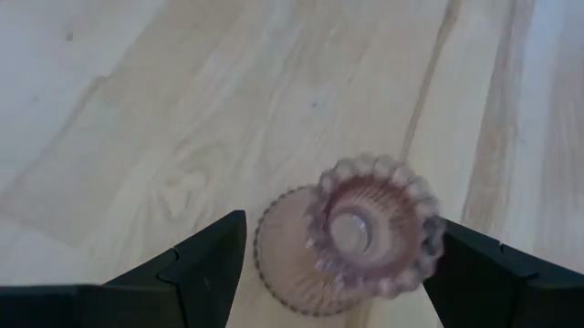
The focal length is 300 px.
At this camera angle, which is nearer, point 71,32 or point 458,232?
point 458,232

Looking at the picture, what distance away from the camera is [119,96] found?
174 millimetres

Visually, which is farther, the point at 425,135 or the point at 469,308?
the point at 425,135

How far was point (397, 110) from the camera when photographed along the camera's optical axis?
19.3 centimetres

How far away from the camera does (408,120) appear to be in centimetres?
19.1

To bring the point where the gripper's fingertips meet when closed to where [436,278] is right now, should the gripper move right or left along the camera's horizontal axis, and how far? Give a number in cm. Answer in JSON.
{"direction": "right", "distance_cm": 3.0}

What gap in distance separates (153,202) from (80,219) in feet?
0.120

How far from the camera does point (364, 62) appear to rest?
202mm

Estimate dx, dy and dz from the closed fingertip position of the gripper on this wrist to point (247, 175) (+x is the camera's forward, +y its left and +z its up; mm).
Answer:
(59, 37, 14)

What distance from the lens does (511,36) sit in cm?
22.5

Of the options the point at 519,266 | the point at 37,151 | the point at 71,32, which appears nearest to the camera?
the point at 519,266

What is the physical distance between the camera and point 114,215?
0.506 feet

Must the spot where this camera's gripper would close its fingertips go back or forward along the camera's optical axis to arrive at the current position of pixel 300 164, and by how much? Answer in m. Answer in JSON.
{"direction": "forward", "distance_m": 0.065}

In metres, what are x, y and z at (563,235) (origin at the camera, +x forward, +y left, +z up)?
(0.179, -0.165, -0.042)

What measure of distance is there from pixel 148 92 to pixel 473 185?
0.207 metres

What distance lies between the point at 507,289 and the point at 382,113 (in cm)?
14.4

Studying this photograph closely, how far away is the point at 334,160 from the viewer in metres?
0.177

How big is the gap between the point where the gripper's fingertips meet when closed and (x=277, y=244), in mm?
56

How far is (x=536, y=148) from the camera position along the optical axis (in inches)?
7.74

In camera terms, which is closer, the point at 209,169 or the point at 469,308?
the point at 469,308

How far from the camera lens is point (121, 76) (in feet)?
0.585

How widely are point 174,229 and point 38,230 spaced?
67mm

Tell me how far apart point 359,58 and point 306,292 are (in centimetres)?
15.2

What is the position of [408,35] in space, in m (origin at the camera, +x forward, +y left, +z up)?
(0.213, -0.083, 0.096)

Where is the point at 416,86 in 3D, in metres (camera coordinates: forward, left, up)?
(0.200, -0.083, 0.055)

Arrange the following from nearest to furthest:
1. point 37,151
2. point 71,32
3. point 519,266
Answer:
1. point 519,266
2. point 37,151
3. point 71,32

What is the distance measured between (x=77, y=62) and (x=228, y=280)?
0.174 metres
